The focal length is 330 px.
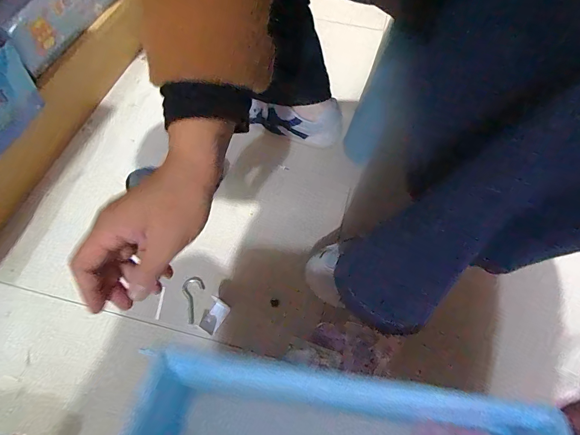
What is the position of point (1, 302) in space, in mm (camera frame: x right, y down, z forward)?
(-410, 121, 491)

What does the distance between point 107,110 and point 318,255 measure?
1.733 feet

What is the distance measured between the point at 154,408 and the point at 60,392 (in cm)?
12.9

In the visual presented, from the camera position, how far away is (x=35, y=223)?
1.824 ft

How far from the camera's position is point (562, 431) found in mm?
248

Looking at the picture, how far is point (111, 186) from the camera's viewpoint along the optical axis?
603 mm

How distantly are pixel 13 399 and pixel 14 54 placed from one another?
1.471ft

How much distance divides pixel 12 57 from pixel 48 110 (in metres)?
0.141

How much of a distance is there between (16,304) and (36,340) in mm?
64

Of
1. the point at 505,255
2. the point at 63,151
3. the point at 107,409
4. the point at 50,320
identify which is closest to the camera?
the point at 505,255

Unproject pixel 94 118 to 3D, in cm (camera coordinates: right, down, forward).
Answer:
(-38.2, -19.5, 66.9)

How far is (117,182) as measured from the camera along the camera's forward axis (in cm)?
61.0

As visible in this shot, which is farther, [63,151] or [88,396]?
[63,151]

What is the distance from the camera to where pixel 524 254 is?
270mm

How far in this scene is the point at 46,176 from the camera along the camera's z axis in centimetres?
60.4

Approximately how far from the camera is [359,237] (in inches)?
17.70

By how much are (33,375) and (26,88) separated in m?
0.394

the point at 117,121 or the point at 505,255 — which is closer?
the point at 505,255

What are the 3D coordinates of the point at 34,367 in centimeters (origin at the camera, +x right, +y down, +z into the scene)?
(-33.8, 20.0, 45.6)

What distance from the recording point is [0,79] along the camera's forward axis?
0.443m

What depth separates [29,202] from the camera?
1.903ft

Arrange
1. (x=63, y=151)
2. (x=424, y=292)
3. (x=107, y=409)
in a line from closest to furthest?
(x=424, y=292)
(x=107, y=409)
(x=63, y=151)
